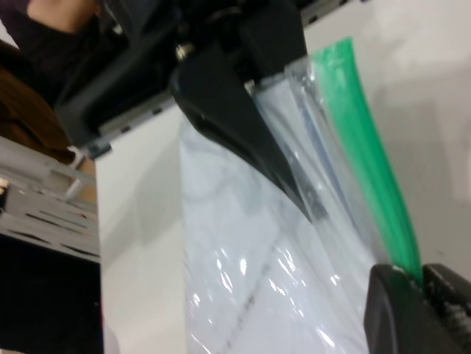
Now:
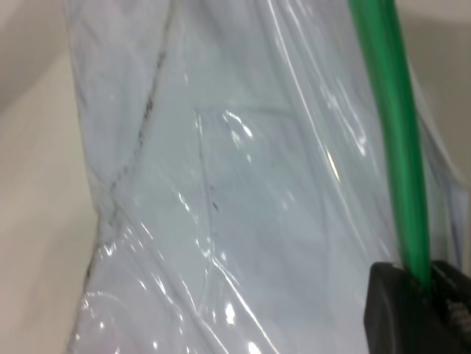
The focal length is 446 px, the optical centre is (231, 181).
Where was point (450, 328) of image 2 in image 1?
on the gripper
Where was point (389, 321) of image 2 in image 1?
on the gripper
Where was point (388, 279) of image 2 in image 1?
on the gripper
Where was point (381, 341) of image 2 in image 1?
on the gripper
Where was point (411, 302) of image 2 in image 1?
on the gripper
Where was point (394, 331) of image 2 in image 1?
on the gripper
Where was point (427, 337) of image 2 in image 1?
on the gripper
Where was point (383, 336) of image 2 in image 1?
on the gripper
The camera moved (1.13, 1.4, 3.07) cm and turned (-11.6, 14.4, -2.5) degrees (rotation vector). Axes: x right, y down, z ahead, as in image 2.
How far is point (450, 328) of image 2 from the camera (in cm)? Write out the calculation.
Same point in image 1: it moves with the camera, so can't triangulate
Depth by eye ≈ 10.3 cm
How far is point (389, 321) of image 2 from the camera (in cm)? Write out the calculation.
Same point in image 1: it moves with the camera, so can't triangulate
Depth by eye ≈ 10.8 cm
